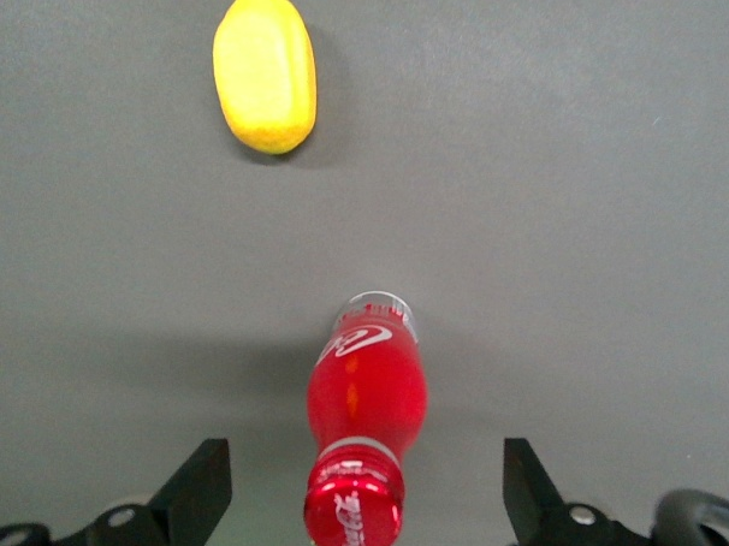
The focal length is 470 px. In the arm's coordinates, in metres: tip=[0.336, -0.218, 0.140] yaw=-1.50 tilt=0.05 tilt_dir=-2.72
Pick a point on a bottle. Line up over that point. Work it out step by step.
Bottle: at (363, 414)
Spot straight below the gripper: (361, 447)
Offset right in the image ≈ 0.001 m
Offset up in the image ≈ 0.013 m
Image right, in the arm's axes = (cos(yaw), sin(yaw)) = (cos(-1.50), sin(-1.50)) = (0.071, -0.997)
Image up, in the arm's axes = (-sin(yaw), cos(yaw)) = (0.997, 0.071)
Move = offset right · image right + offset up · image up = 0.001 · (0.071, -0.997) + 0.013 · (0.997, 0.071) = (0.013, 0.000) m
Target = tip + move = (0.336, -0.218) + (0.013, 0.000) = (0.349, -0.218) m
Distance to move = √(0.013² + 0.000²) = 0.013 m
Already lined up (within 0.02 m)? 0.013 < 0.02, so yes
